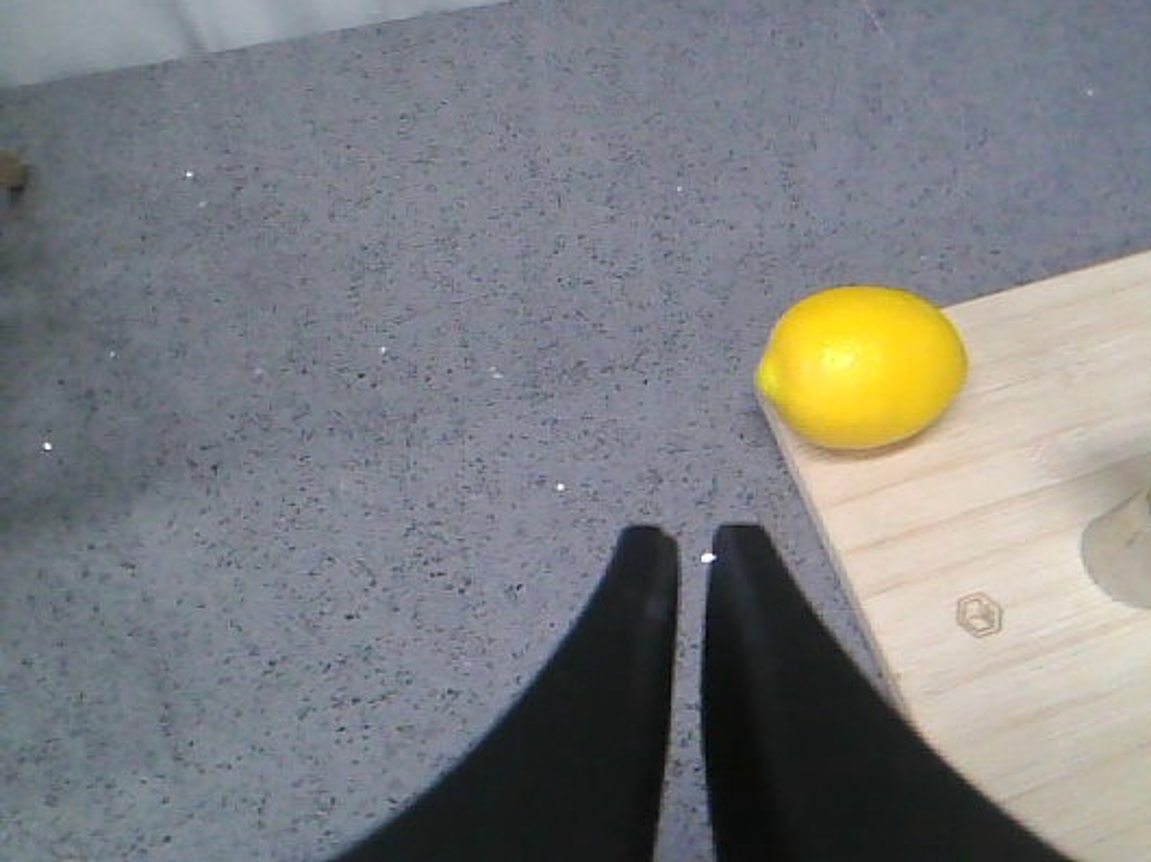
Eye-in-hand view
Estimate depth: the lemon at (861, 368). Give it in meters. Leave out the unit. 0.405
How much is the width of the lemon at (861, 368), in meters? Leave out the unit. 0.082
